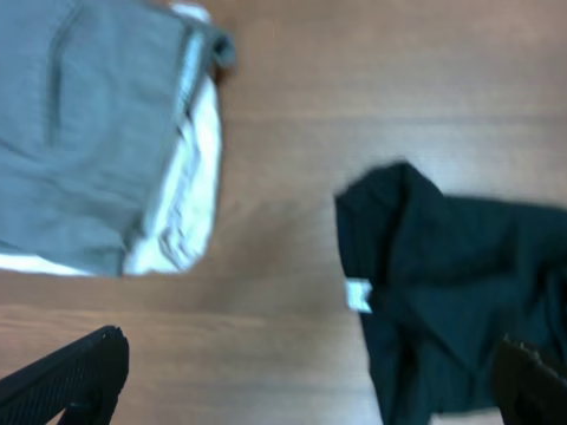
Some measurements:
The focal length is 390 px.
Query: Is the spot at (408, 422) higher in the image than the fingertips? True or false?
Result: False.
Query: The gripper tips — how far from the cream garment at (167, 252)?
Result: Looks like 0.323 m.
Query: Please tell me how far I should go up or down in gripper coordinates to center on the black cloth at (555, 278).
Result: The TCP, moving up or down in the gripper's frame to center on the black cloth at (555, 278), needs to go 0.141 m down.
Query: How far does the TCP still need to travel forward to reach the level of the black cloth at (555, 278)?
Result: Around 0.227 m forward.
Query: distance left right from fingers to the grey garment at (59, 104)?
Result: 0.217 m left or so.
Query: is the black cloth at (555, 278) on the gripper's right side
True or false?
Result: true
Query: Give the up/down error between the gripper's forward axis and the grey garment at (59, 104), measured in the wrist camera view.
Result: Approximately 0.012 m up.
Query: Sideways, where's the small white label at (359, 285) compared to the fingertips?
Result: 0.049 m right, more or less.
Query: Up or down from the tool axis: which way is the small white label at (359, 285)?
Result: The gripper should go down.
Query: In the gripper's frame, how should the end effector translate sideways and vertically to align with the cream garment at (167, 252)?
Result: Move the gripper 0.145 m left and 0.131 m down.
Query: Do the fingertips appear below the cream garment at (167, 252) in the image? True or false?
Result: True.
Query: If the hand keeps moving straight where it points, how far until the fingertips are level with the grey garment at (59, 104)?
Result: Something like 0.264 m.
